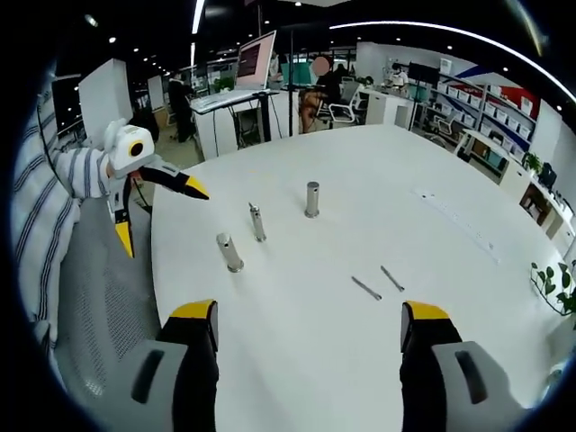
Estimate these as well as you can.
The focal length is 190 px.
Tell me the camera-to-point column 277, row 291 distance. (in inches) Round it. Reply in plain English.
Around 9 inches.
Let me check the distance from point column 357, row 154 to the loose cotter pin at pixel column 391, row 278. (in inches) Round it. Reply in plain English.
That's roughly 17 inches.
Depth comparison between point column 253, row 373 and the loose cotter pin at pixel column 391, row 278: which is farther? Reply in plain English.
The loose cotter pin at pixel column 391, row 278, I'd say.
